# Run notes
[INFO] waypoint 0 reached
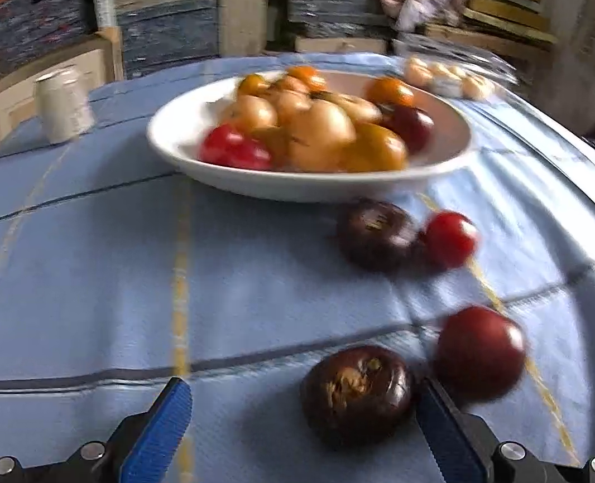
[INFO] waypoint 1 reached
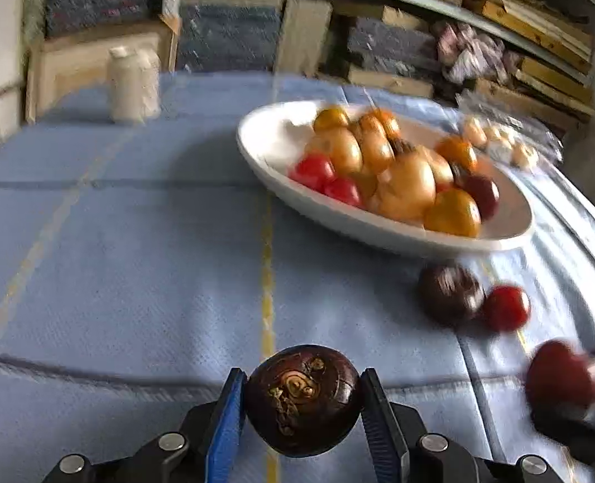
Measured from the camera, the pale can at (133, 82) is 33 centimeters away.
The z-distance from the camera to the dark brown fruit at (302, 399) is 10 centimeters.
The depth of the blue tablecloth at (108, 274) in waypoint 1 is 17 centimeters.
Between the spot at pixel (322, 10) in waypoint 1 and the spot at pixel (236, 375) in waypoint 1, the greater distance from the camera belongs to the spot at pixel (322, 10) in waypoint 1.
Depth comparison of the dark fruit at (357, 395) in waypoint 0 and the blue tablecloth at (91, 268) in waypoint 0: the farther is the blue tablecloth.
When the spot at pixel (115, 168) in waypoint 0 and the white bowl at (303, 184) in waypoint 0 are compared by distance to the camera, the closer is the white bowl at (303, 184) in waypoint 0.
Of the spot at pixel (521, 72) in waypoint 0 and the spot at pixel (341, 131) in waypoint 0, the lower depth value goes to the spot at pixel (341, 131) in waypoint 0.
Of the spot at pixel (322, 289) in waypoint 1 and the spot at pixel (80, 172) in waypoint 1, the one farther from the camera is the spot at pixel (80, 172) in waypoint 1.
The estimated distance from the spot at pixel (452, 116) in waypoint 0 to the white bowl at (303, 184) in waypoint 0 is 18 centimeters.
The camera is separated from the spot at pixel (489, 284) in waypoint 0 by 17 centimeters.
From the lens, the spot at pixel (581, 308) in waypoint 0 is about 15 centimeters away.
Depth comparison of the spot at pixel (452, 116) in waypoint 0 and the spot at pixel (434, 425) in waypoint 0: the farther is the spot at pixel (452, 116) in waypoint 0.
